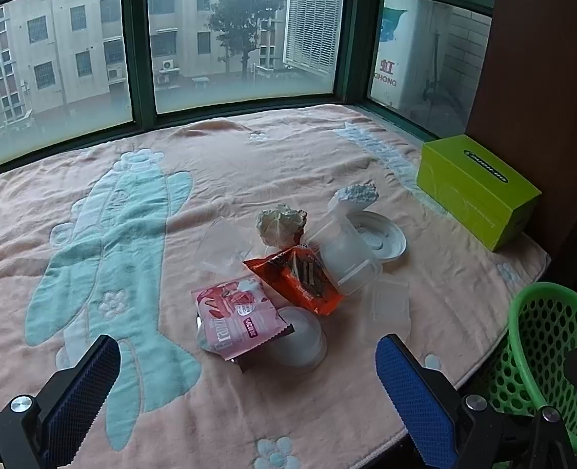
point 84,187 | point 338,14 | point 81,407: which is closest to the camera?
point 81,407

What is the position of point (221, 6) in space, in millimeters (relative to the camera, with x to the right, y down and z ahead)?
(-135, -545, 595)

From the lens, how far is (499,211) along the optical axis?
40.4 cm

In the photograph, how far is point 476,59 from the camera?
0.979 meters

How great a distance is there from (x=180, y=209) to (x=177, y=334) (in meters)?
0.212

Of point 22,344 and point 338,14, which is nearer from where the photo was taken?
point 22,344

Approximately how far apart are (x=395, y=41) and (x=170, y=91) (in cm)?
82.1

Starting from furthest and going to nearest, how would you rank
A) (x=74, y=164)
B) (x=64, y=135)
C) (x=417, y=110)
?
(x=417, y=110) → (x=64, y=135) → (x=74, y=164)

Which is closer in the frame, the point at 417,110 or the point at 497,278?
the point at 497,278

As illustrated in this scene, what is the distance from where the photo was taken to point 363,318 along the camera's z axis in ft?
1.076

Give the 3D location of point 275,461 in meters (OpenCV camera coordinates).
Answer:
(-0.004, 0.183, 0.208)

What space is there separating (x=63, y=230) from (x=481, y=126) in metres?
0.767

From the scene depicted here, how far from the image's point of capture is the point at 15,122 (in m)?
0.475

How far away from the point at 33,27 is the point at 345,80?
0.852 metres

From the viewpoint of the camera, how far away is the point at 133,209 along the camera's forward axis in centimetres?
42.9

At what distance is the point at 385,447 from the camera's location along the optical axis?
0.221m

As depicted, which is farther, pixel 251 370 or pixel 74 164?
pixel 74 164

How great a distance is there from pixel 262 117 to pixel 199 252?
486mm

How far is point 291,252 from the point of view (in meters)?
0.316

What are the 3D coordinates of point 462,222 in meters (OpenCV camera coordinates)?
(0.302, -0.024, 0.485)

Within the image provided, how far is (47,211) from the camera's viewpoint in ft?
1.336

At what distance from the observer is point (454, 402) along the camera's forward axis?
71mm

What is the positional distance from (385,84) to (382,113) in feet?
0.973
